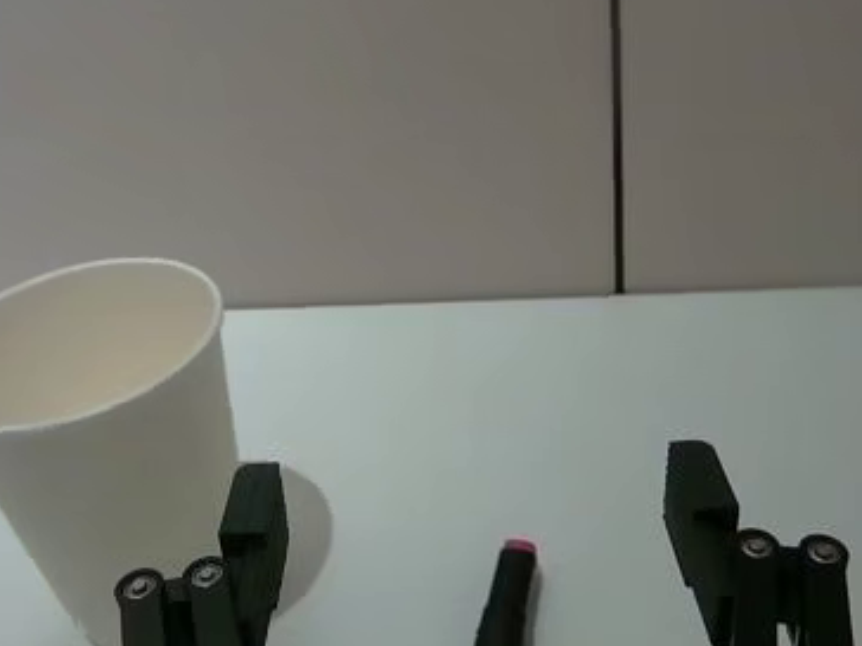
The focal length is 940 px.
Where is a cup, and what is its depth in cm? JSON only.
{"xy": [60, 346], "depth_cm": 32.0}
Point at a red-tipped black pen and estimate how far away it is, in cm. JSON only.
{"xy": [500, 630], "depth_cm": 29.2}
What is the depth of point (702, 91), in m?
0.411
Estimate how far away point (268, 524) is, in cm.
15.5
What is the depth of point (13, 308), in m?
0.313
